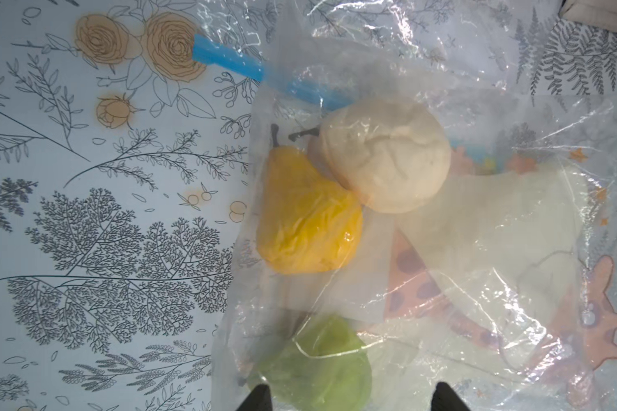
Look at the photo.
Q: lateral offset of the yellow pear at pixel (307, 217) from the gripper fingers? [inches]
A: 0.9 inches to the left.
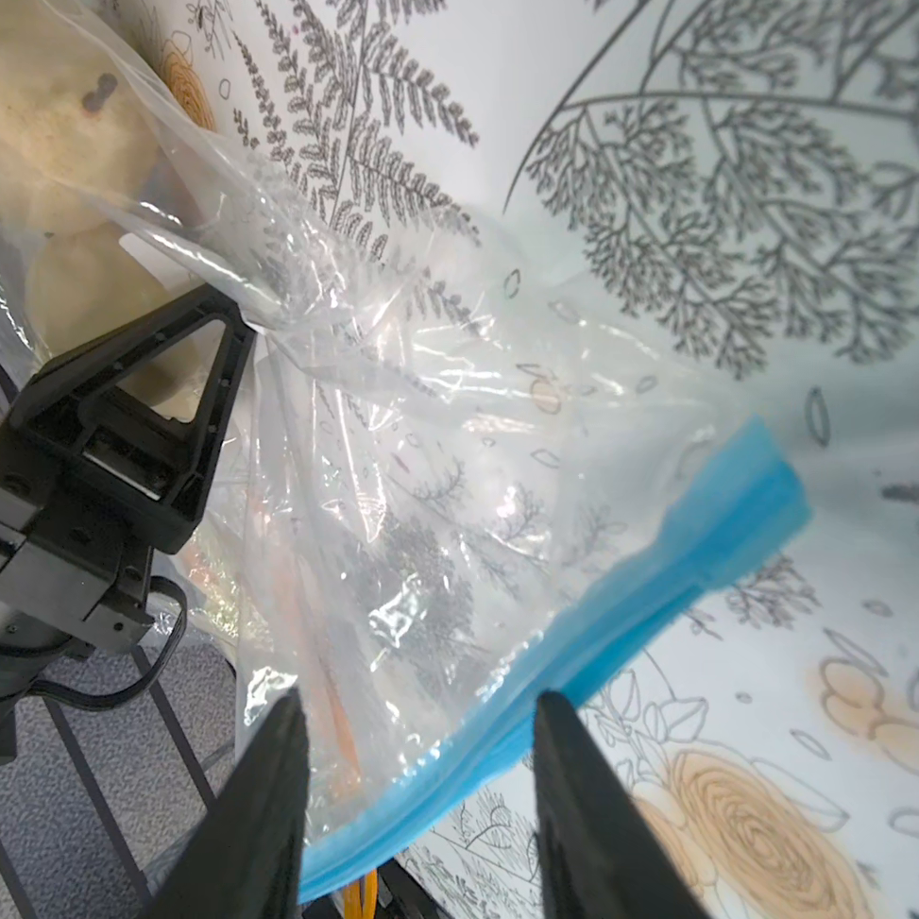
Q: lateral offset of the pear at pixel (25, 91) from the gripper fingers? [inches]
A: 4.7 inches to the left.
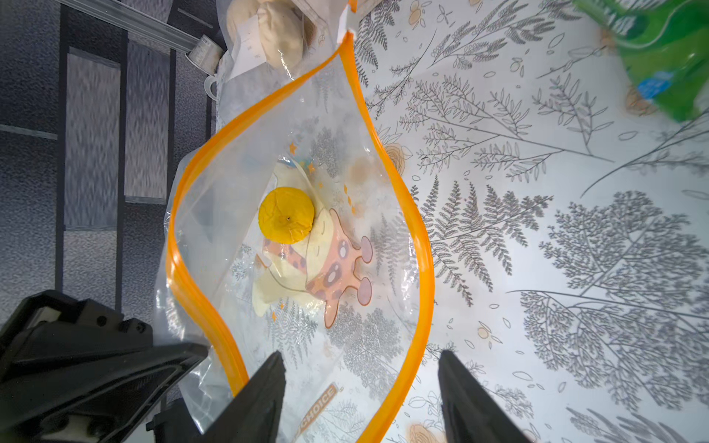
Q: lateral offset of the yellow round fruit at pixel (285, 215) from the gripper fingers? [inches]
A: 3.6 inches to the left.
